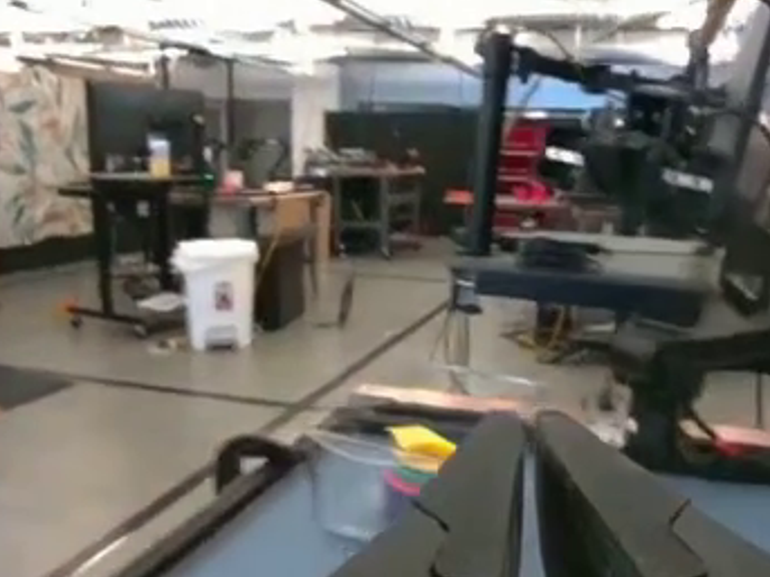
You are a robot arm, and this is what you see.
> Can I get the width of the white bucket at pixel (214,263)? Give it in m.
0.36 m
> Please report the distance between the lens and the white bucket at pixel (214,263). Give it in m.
4.05 m
